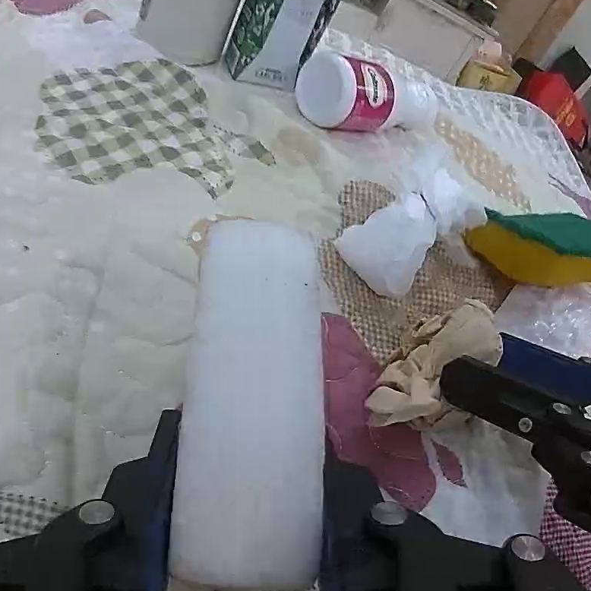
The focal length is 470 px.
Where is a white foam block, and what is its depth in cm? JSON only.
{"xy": [248, 475], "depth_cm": 8.7}
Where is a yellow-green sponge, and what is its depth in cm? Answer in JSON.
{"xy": [540, 248], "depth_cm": 19.9}
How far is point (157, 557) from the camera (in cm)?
7.3
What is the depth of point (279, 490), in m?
0.086
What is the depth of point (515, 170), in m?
0.385
